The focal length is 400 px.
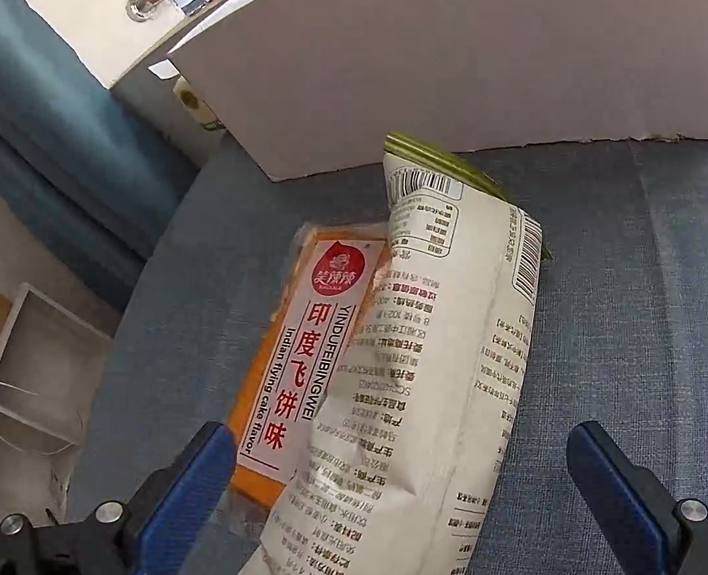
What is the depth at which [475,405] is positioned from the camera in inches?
3.60

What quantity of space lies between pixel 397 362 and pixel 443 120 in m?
0.142

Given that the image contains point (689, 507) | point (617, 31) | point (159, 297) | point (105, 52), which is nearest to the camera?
point (689, 507)

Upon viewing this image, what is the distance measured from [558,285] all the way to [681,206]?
0.072 m

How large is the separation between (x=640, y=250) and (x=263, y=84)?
198mm

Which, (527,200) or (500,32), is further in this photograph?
(527,200)

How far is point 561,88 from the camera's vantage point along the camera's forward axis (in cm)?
14.8

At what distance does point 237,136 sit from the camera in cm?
23.6

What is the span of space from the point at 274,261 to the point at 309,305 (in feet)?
0.200

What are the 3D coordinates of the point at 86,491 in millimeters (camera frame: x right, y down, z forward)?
(-194, 138, 211)

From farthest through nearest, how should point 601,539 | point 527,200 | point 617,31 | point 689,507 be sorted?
1. point 527,200
2. point 617,31
3. point 601,539
4. point 689,507

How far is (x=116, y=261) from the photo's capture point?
0.644m

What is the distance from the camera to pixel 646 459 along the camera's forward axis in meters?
0.093

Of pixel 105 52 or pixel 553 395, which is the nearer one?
pixel 553 395

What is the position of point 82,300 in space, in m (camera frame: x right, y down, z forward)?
(-0.637, 0.020, 0.783)

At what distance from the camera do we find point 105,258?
2.068ft

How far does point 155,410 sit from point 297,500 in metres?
0.159

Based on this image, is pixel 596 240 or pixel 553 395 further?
pixel 596 240

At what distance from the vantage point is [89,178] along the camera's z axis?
49.8 centimetres

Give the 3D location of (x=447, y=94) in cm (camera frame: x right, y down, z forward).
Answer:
(4.2, -9.3, 17.3)

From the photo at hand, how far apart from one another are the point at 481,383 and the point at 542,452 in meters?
0.043

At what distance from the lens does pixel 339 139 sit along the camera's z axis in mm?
220

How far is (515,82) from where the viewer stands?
15.4 cm
